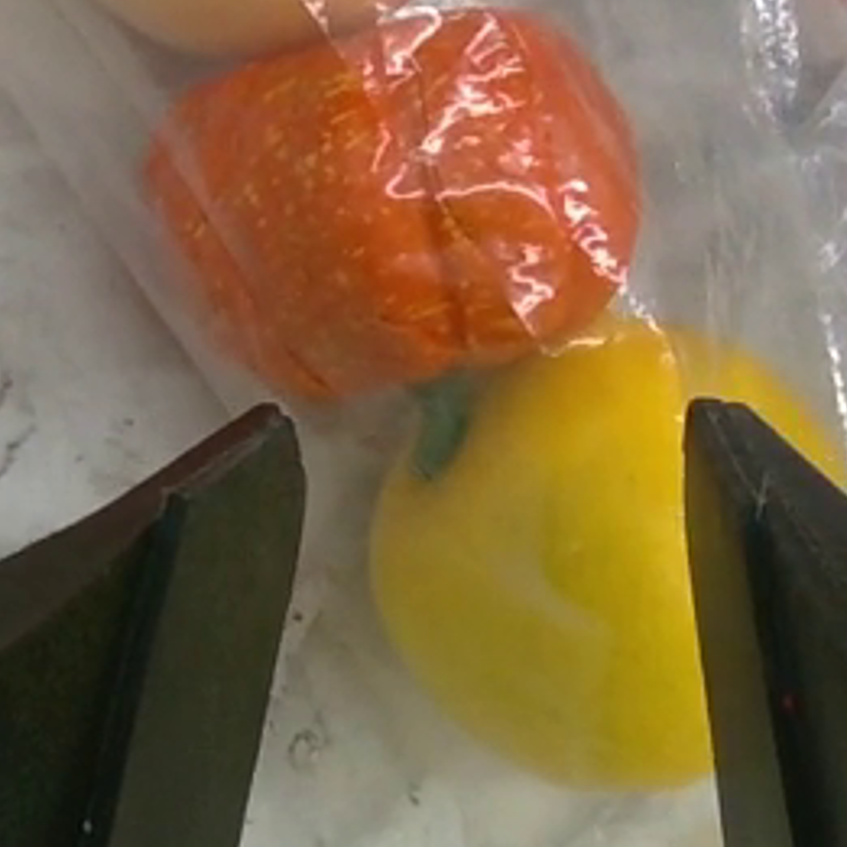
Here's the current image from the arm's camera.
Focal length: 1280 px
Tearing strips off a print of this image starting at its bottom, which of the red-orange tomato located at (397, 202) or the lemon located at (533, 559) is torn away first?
The lemon.
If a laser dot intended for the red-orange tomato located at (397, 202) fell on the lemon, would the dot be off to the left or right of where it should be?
Right.
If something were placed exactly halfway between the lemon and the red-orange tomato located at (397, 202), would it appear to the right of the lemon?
No.
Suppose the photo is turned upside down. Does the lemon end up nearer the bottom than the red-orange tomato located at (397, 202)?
No.
